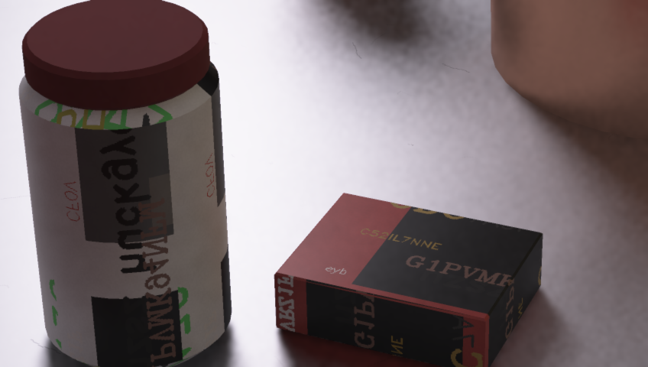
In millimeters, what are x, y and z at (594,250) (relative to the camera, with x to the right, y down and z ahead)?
(113, 28, 801)

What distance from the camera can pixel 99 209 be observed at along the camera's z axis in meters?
0.690

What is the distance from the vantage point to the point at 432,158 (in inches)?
34.34

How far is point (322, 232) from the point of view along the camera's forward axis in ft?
2.519

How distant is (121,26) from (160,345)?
4.74 inches

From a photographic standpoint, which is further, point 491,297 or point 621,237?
point 621,237

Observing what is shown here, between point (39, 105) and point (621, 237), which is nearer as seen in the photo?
point (39, 105)

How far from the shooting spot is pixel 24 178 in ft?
2.836

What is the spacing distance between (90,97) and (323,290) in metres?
0.127

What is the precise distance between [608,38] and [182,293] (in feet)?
0.850

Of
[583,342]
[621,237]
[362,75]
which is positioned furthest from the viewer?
[362,75]

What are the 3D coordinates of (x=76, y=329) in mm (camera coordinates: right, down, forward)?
(-93, 55, 722)

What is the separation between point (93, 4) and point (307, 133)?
20.1cm

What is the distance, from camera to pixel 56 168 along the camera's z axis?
68.8cm

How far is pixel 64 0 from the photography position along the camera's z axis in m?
1.033

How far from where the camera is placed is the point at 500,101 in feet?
3.018

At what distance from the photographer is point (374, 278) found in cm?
73.7
